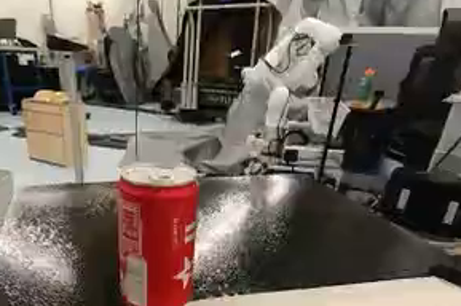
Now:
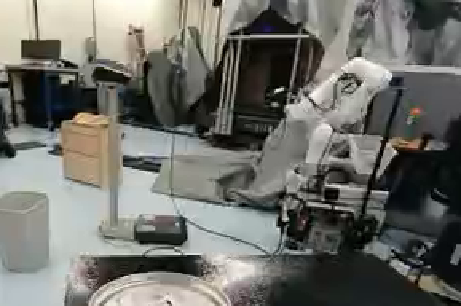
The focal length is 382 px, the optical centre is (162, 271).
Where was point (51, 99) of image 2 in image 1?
[11, 80]
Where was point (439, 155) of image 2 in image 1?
[390, 113]
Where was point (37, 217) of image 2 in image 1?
[1, 193]
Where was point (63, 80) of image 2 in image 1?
[21, 60]
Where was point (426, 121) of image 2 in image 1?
[378, 81]
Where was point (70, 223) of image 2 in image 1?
hidden
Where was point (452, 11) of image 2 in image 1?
out of view
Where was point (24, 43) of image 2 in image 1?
out of view
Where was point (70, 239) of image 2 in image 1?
hidden
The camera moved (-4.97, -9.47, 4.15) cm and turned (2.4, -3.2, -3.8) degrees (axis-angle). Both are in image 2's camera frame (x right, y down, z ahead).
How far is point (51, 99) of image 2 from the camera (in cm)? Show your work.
Match in image 1: (11, 80)
Lens distortion: small
Without the rotation = (11, 80) rotated by (-2.4, 3.2, 3.8) degrees = (50, 95)
Disparity in y = 95 − 99 = -4 px, too small to triangulate
Depth ≈ 640.5 cm
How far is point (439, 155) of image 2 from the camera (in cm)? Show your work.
Match in image 1: (390, 113)
Lens distortion: small
Without the rotation = (390, 113) rotated by (-2.4, 3.2, 3.8) degrees = (426, 142)
Disparity in x = 426 − 439 = -13 px
Pixels from centre = 426 − 162 = 264 px
Depth = (focal length × move right − pixels from centre × move ahead) / disparity = (382 × (-4.97) − 264 × 4.15) / (-13) = (-1898.54 − 1095.6) / (-13) = -2994.14 / (-13) = 230.3 cm
